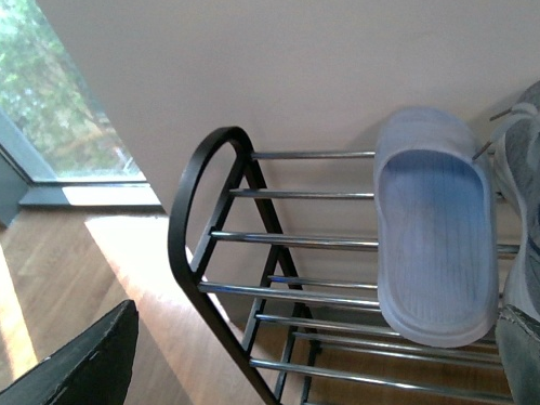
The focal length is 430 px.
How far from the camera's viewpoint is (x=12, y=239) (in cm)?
145.5

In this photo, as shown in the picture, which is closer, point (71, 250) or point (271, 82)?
point (271, 82)

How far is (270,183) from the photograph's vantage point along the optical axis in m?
0.543

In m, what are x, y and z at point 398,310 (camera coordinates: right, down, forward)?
(0.088, 0.074, 0.290)

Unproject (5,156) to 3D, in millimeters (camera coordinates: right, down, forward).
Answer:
(-938, -163, 1555)

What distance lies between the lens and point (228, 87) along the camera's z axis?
46.2cm

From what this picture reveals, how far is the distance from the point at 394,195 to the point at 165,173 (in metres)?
0.346

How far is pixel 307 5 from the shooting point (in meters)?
0.379

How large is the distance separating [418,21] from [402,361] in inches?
25.60

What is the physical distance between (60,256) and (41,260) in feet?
0.211

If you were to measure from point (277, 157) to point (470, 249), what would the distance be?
22.8cm

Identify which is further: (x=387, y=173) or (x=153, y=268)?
(x=153, y=268)

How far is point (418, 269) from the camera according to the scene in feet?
1.015

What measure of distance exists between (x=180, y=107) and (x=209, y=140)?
0.113m

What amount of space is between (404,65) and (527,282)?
0.230m

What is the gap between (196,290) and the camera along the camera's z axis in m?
0.379

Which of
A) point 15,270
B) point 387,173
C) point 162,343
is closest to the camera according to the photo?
point 387,173

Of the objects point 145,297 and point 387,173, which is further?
point 145,297

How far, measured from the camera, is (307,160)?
496 millimetres

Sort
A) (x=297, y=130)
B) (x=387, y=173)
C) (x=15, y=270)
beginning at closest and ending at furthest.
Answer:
(x=387, y=173), (x=297, y=130), (x=15, y=270)

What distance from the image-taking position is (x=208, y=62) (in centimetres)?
44.6

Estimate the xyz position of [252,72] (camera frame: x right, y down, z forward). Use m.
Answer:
(-0.017, -0.132, 0.442)

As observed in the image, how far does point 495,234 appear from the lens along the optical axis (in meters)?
0.318
